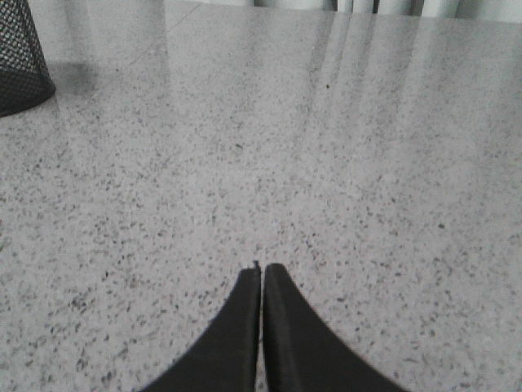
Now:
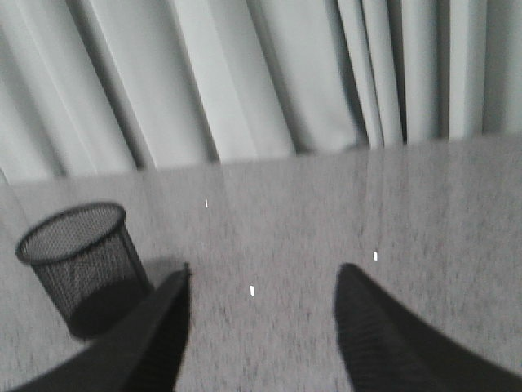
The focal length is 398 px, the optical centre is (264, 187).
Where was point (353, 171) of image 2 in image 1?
[315, 25]
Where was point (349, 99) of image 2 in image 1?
out of view
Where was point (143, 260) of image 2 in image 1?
[48, 61]
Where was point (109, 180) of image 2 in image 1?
out of view
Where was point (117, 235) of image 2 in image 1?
out of view
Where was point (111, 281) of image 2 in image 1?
out of view
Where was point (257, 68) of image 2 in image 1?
out of view
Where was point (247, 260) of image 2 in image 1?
[177, 76]
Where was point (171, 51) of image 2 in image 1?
out of view
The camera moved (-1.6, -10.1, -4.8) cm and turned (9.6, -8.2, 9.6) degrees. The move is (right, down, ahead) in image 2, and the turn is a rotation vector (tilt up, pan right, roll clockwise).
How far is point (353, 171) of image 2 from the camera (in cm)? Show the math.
Match in image 1: (315, 25)
Lens distortion: small
Without the rotation = (315, 25) rotated by (-9.6, 8.2, -9.6) degrees = (348, 85)
Shift in y = 85 − 171 = -86 px
Pixels from centre = 85 − 187 = -102 px
Depth = (focal length × move down − pixels from centre × move ahead) ÷ shift = (398 × (-10.1) − (-102) × (-4.8)) ÷ (-86) = (-4019.8 − 489.6) ÷ (-86) = -4509.4 ÷ (-86) = 52.4 cm
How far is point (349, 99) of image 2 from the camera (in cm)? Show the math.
Match in image 1: out of view, so can't triangulate
Estimated depth ≈ 59.0 cm
